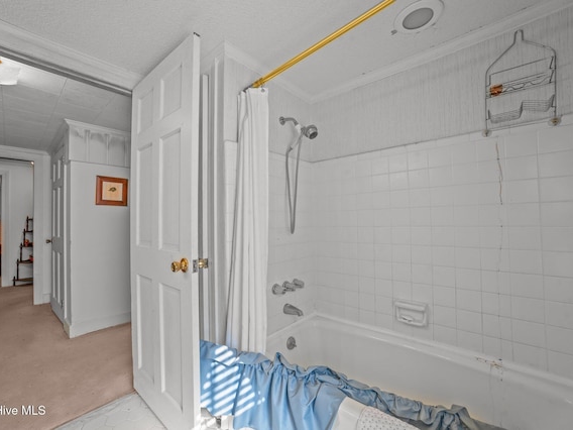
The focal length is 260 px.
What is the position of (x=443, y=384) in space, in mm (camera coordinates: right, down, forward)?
(842, 910, 1441)

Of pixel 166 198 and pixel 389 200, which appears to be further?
pixel 389 200

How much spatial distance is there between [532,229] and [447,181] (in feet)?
1.46

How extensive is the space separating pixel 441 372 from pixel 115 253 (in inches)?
119

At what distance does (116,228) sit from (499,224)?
10.7 feet

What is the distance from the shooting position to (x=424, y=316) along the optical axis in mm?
1591

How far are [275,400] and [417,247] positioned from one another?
1169 millimetres

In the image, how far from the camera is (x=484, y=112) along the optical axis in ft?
4.78

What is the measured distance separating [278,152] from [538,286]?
5.25ft

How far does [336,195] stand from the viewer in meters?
2.01

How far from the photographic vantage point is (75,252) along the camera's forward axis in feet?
8.12

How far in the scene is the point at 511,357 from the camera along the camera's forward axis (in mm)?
1369

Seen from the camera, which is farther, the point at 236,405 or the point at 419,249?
the point at 419,249

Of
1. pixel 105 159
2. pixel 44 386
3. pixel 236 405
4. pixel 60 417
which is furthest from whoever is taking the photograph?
pixel 105 159

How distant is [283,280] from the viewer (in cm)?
184

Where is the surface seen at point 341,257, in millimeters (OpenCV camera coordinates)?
(406, 320, 1967)

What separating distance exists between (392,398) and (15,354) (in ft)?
9.42

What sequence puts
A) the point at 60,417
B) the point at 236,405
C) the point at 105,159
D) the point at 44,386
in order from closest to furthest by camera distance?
the point at 236,405, the point at 60,417, the point at 44,386, the point at 105,159

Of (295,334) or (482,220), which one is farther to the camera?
(295,334)

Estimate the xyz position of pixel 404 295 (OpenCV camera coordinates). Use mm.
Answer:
(740, 507, 1683)

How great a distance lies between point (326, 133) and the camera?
2.07m

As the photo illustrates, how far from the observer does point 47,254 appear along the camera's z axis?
330 cm

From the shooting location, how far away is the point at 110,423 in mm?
1375
